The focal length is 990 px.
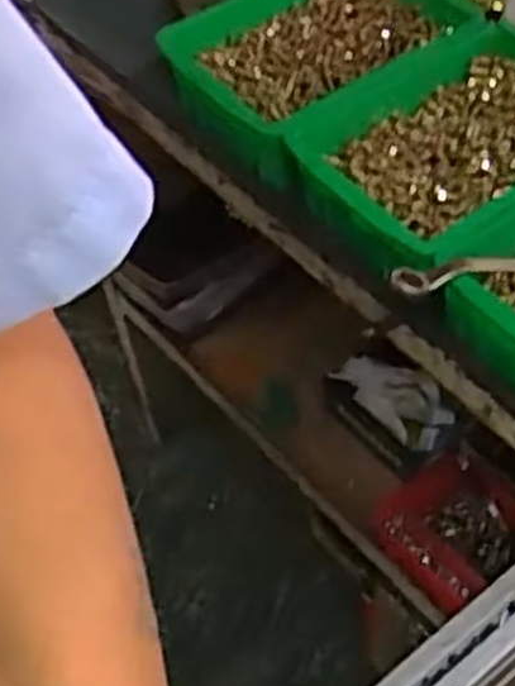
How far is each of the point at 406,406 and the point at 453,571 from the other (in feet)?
0.704

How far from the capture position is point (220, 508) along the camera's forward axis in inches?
60.50

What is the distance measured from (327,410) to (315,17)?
0.456 meters

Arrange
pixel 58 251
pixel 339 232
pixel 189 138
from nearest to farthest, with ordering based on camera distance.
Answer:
pixel 58 251, pixel 339 232, pixel 189 138

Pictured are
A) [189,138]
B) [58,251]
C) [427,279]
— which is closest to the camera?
[58,251]

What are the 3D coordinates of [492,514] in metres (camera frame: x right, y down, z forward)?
(0.246, 0.180, 1.006)

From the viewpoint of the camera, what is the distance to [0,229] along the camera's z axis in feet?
0.820

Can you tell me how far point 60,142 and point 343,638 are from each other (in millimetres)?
1232

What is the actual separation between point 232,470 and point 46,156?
1341mm

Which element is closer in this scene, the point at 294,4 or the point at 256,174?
the point at 256,174

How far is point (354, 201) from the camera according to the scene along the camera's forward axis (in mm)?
744

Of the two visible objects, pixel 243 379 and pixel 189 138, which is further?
pixel 243 379

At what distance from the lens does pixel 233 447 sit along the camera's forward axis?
1589 mm

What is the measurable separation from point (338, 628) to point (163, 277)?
1.863ft

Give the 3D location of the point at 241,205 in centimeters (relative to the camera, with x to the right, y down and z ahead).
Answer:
(-1.3, -11.8, 87.9)

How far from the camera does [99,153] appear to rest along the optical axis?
0.844ft

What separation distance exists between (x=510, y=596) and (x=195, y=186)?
0.644 m

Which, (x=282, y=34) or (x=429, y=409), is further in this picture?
(x=429, y=409)

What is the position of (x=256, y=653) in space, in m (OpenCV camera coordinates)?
(-0.003, 0.457, 1.423)

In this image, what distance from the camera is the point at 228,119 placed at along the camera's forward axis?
33.33 inches

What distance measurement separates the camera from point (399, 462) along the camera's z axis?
110.9 cm

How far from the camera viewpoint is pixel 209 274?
118.2 cm

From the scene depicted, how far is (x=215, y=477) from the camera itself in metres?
1.565
